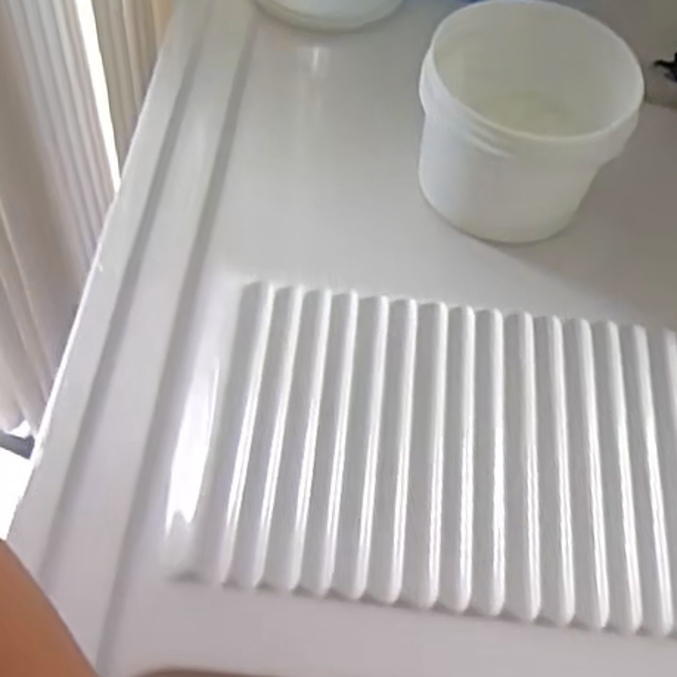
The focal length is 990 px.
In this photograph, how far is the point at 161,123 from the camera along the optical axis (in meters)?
0.91

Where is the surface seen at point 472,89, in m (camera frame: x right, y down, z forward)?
(0.079, -0.147, 0.581)

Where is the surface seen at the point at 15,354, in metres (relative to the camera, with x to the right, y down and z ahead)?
(-0.380, 0.019, 1.161)

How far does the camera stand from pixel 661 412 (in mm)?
564

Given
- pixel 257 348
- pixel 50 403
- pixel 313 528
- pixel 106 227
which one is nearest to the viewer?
pixel 257 348

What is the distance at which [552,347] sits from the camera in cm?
56.2

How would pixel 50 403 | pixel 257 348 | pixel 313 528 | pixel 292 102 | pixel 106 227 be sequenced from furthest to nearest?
pixel 50 403 > pixel 106 227 > pixel 292 102 > pixel 313 528 > pixel 257 348

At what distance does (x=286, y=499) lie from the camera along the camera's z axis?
0.65m

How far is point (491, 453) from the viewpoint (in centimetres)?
61.2

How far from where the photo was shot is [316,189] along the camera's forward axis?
33.67 inches

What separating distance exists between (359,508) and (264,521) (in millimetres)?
64

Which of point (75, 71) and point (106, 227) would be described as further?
point (106, 227)

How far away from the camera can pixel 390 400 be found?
603 mm

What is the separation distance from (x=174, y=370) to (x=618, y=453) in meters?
0.55

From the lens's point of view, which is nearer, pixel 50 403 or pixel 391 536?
pixel 391 536

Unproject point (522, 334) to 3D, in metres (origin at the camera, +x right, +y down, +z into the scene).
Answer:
(0.104, -0.003, 0.561)

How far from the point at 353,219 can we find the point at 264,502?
12.18 inches

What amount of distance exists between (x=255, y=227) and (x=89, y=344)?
0.30 metres

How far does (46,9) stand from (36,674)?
0.64 meters

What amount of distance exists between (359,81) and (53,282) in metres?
0.46

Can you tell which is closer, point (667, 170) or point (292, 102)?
point (667, 170)

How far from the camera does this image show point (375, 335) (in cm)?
57.5

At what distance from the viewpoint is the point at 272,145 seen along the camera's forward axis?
2.757 feet
